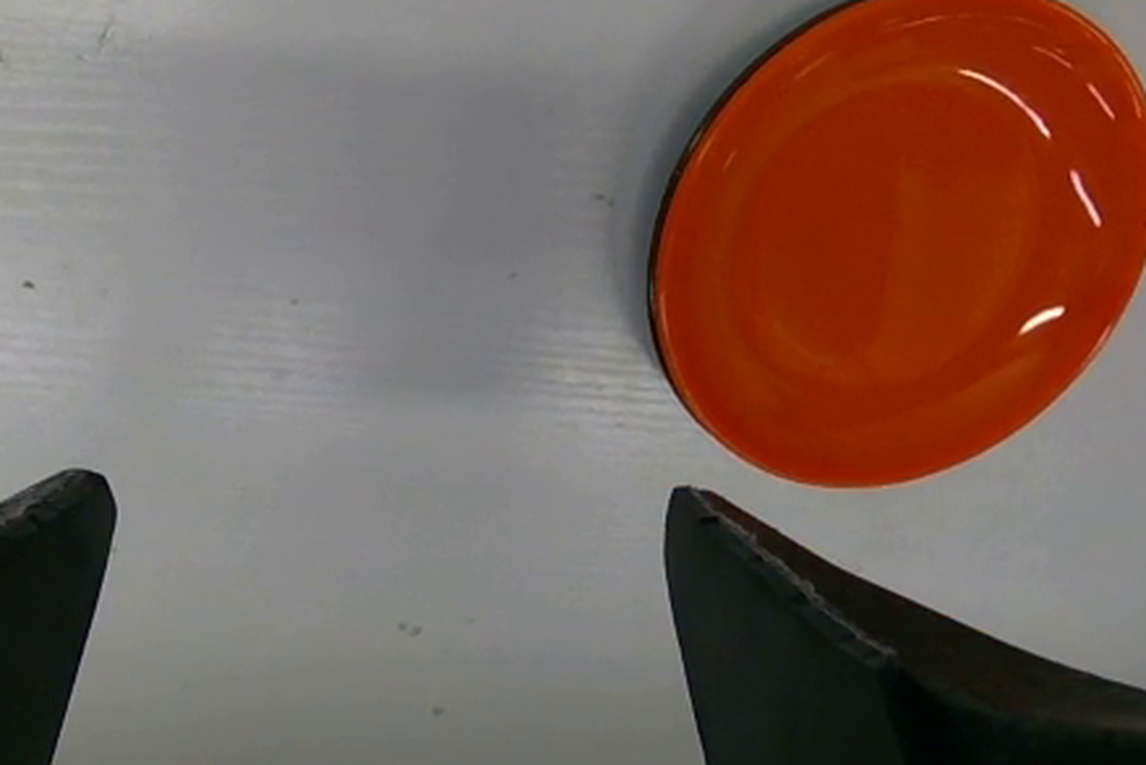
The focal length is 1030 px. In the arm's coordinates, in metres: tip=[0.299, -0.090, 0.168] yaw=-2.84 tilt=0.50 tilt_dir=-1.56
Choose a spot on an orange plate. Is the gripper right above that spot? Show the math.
Orange plate: pixel (907, 220)
Going straight down, the gripper lands at: (320, 235)
Error right in the picture ≈ 0.175 m
Error up in the picture ≈ 0.002 m
Picture right, in the arm's axes = (cos(yaw), sin(yaw)) = (cos(-2.84), sin(-2.84)) = (-0.955, -0.297)
Picture up, in the arm's axes = (-sin(yaw), cos(yaw)) = (0.297, -0.955)
Move = error right × picture right + error up × picture up = 0.175 × (-0.955, -0.297) + 0.002 × (0.297, -0.955) = (-0.167, -0.054) m
Goal = tip + move = (0.299, -0.090) + (-0.167, -0.054) = (0.132, -0.144) m
Distance to move = √((-0.167)² + (-0.054)²) = 0.176 m
Lined up (within 0.02 m)? 0.176 ≥ 0.02, so no
